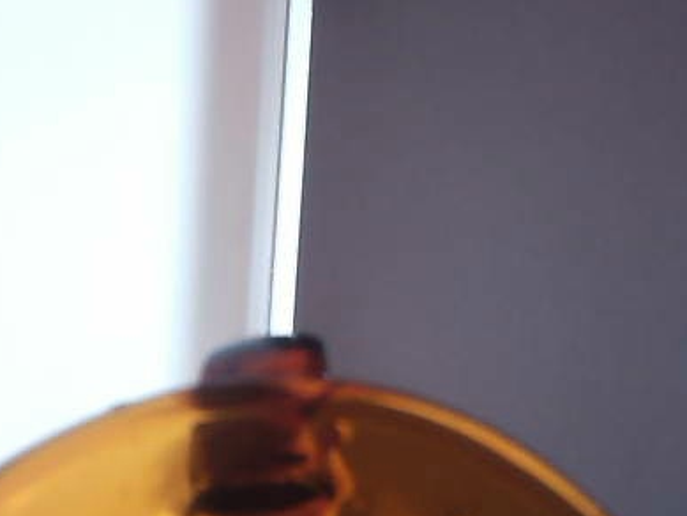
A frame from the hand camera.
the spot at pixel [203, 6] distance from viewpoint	45.3 centimetres
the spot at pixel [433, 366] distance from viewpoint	48.8 centimetres
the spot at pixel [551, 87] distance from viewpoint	46.9 centimetres
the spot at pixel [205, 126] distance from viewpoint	46.0 centimetres
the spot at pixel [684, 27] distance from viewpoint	44.4 centimetres
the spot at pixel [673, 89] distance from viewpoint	44.4 centimetres
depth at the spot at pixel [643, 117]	44.9 centimetres
